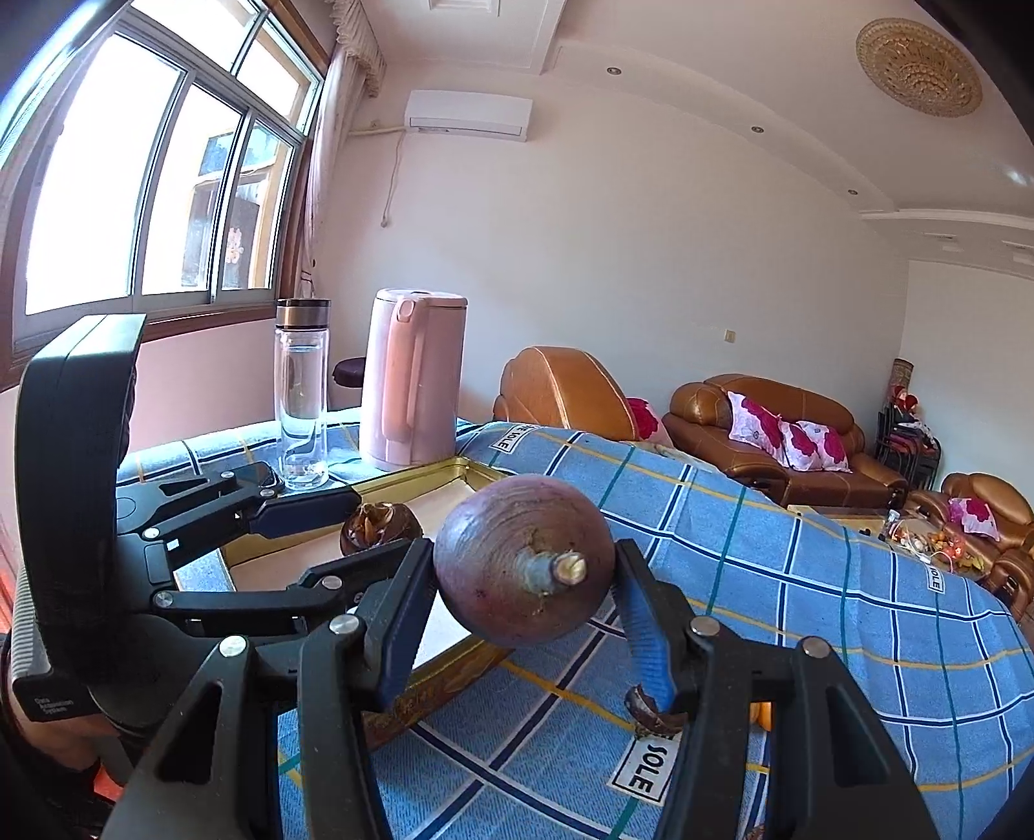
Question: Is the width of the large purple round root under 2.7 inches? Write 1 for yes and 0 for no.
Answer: 1

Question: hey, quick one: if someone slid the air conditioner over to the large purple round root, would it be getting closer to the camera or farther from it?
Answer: Closer

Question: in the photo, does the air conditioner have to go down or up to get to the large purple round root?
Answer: Down

